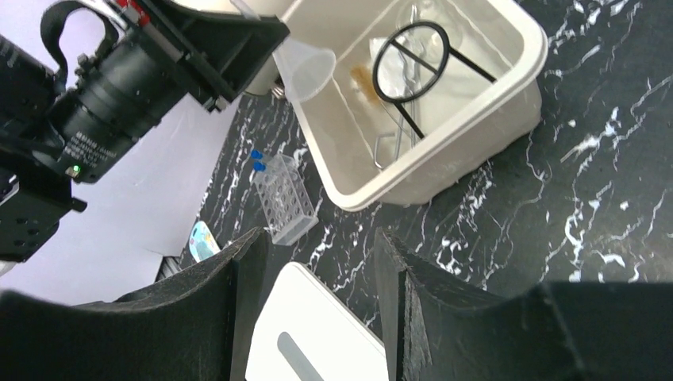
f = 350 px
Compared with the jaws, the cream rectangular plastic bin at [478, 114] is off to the right.
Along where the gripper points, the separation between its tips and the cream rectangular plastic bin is 4.8 inches.
